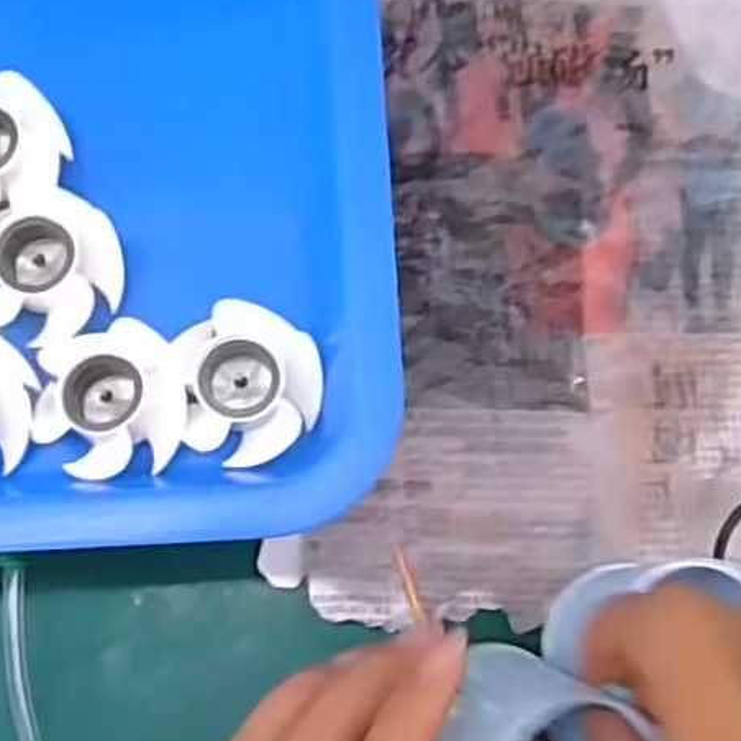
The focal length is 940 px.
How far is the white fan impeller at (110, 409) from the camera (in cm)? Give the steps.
Opposite edges: (114, 320), (114, 478)
Actual size ≈ 4.4 cm
Apparent size = 478 − 320 = 158 px
Depth = focal length × actual size / apparent size = 940 × 4.4 / 158 = 26.2 cm
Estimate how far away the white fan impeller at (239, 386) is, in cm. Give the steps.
Opposite edges: (242, 300), (242, 470)
Actual size ≈ 4.8 cm
Apparent size = 470 − 300 = 170 px
Depth = focal length × actual size / apparent size = 940 × 4.8 / 170 = 26.5 cm
